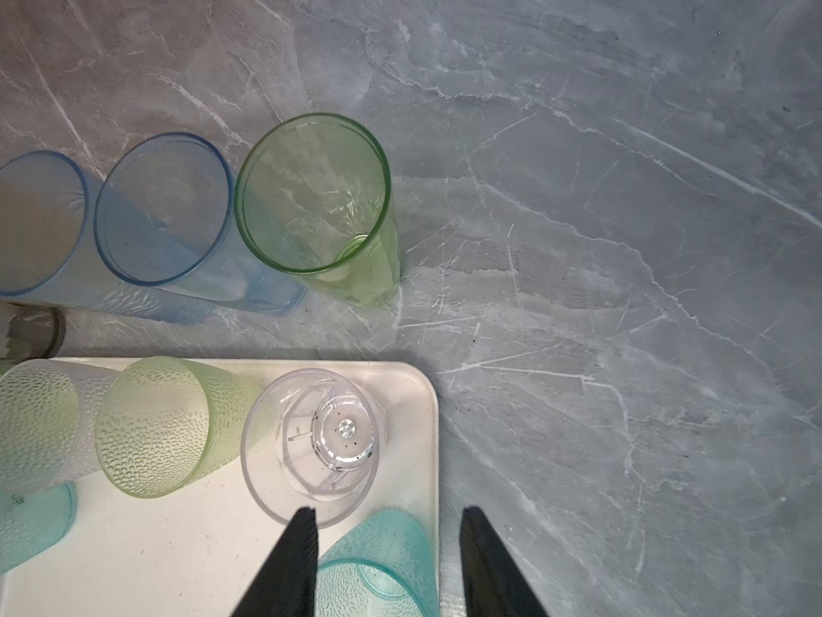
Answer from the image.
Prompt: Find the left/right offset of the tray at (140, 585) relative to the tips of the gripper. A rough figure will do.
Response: Left 21 centimetres.

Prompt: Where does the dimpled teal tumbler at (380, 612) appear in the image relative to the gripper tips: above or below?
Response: In the image, the dimpled teal tumbler at (380, 612) is below the gripper tips.

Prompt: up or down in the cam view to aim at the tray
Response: Down.

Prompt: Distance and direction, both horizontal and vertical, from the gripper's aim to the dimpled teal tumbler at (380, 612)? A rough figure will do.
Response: Left 1 centimetre / down 22 centimetres.

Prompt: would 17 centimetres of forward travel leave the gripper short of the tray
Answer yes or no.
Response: No.

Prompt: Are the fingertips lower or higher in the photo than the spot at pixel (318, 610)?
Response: In the photo, the fingertips appear higher than the spot at pixel (318, 610).

